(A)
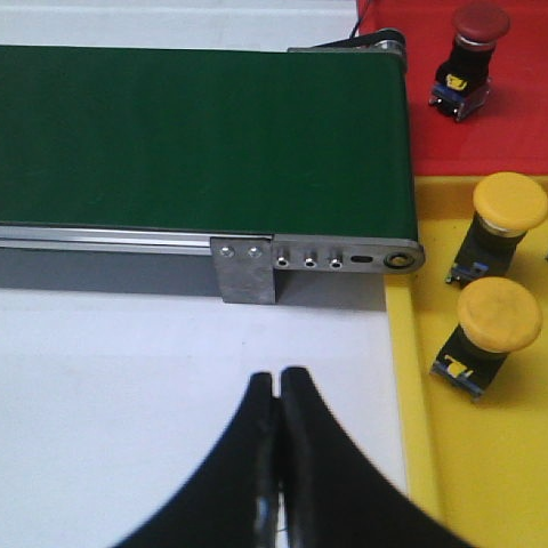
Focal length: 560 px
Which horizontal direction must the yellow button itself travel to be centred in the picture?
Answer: left
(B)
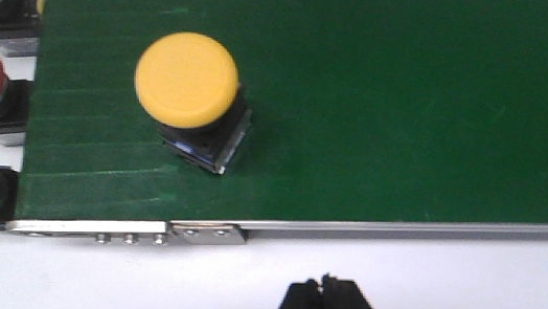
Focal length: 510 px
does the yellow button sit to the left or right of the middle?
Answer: left
